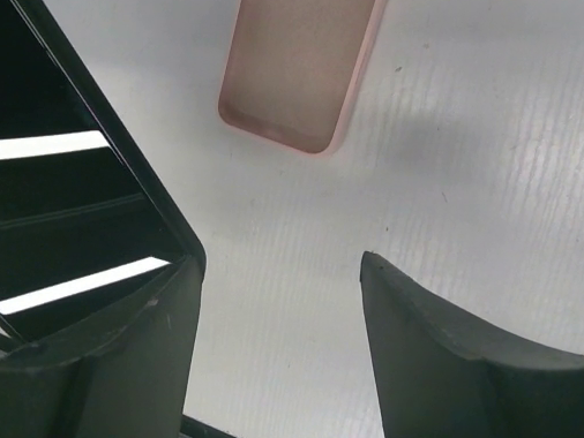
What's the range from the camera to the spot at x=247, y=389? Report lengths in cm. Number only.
30.3
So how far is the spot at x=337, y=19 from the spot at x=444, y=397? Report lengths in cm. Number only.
20.4
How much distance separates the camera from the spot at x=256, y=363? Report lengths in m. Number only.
0.296
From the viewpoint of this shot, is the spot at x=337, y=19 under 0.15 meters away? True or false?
False.
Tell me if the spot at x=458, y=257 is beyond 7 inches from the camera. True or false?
True.
